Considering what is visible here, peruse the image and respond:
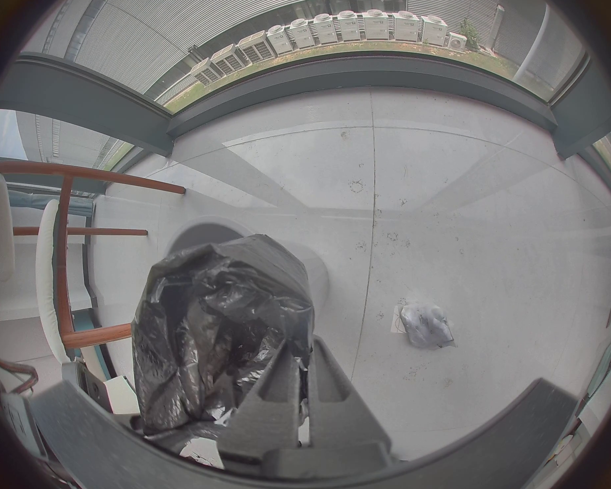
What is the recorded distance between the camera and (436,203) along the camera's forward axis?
0.29m

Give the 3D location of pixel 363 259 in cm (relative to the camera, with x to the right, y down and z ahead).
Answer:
(11.7, 3.0, 33.9)

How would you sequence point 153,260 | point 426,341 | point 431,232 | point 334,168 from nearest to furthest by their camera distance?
point 426,341 < point 431,232 < point 334,168 < point 153,260

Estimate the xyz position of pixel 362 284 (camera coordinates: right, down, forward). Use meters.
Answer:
(0.117, 0.082, 0.337)

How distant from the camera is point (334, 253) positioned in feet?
1.17

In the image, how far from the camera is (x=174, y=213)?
1.738 feet

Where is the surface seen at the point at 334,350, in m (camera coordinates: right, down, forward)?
(0.067, 0.239, 0.349)

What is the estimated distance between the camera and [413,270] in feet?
1.01

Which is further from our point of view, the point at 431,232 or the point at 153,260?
the point at 153,260

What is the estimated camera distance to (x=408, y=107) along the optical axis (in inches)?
11.98

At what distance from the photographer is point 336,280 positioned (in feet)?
1.16

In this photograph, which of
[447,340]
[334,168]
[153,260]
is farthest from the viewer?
[153,260]

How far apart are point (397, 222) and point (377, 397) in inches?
16.39

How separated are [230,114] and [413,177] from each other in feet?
1.91

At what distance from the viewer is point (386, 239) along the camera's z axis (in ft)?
1.07

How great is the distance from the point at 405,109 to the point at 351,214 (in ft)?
0.98

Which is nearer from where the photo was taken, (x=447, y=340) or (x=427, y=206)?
(x=447, y=340)

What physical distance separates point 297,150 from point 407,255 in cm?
34.2

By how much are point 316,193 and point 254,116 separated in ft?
1.07

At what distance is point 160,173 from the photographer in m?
0.58

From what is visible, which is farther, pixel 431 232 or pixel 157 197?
pixel 157 197

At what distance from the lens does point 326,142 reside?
1.199 feet

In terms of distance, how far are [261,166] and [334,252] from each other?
11.30 inches
